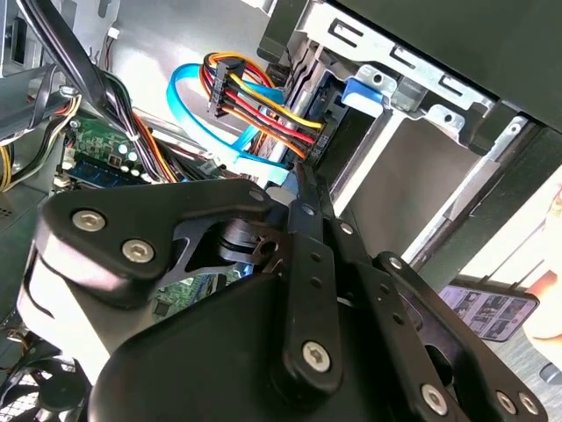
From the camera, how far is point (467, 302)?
Depth: 0.406 m.
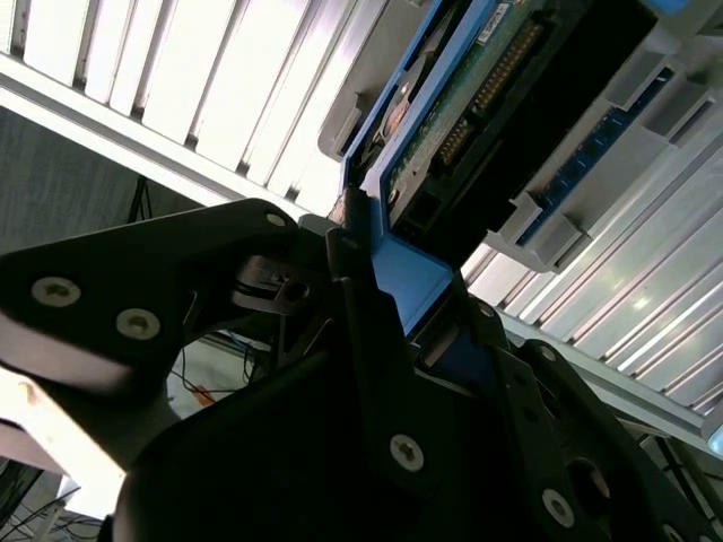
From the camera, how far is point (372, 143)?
Depth: 0.219 m.
